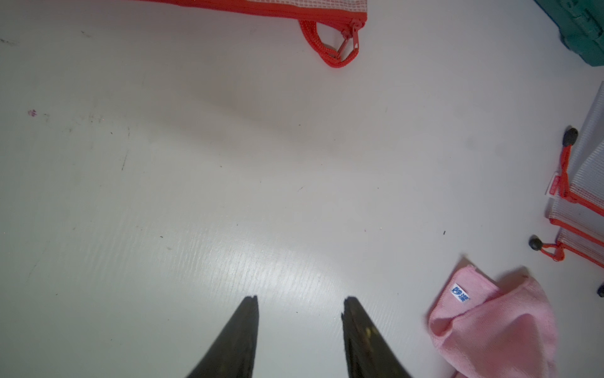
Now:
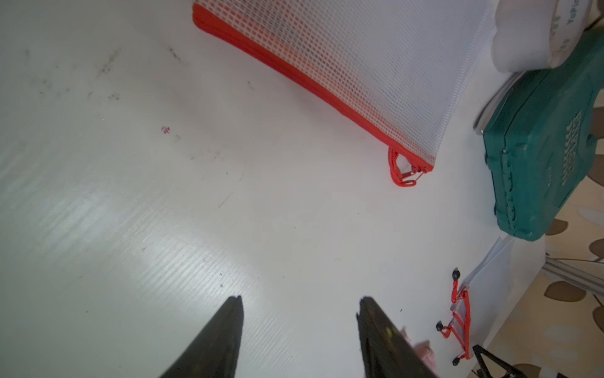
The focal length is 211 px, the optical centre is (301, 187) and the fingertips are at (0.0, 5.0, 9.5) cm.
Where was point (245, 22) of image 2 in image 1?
out of view
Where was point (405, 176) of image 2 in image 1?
[341, 50]
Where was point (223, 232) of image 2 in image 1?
[141, 193]
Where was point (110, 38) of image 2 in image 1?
out of view
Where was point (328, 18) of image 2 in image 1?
out of view
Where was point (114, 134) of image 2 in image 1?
out of view
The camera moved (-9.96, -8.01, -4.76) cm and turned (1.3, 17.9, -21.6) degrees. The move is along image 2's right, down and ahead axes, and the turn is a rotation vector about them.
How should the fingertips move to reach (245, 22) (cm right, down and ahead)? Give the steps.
Same point in image 1: out of view, so can't triangulate
Estimated depth ≈ 12.0 cm
Right of the camera ≈ -3.1 cm
Down from the camera ≈ -8.8 cm
Offset = (right, down, depth) − fingertips = (-3.1, -8.8, 12.0) − (0.0, 5.0, 9.5) = (-3.1, -13.8, 2.5) cm
Between the fingers? no
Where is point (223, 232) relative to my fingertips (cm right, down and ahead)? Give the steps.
Same point in image 1: (141, 193)
Lens distortion: small
With the camera's turn undone = (141, 193) rotated by (-1.3, -17.9, 21.6) degrees = (15, 104)
Parallax in x = 15 − 223 = -208 px
Pixels from centre = 15 − 301 = -286 px
Depth = (focal length × move right − pixels from centre × move ahead) / parallax = (211 × (-9.96) − (-286) × (-4.76)) / (-208) = (-2101.56 − 1361.36) / (-208) = -3462.92 / (-208) = 16.6 cm
Right of the camera ≈ -6.1 cm
Down from the camera ≈ 3.3 cm
Offset = (right, down, depth) − fingertips = (-6.1, 3.3, 16.6) − (0.0, 5.0, 9.5) = (-6.1, -1.7, 7.1) cm
Between the fingers? no
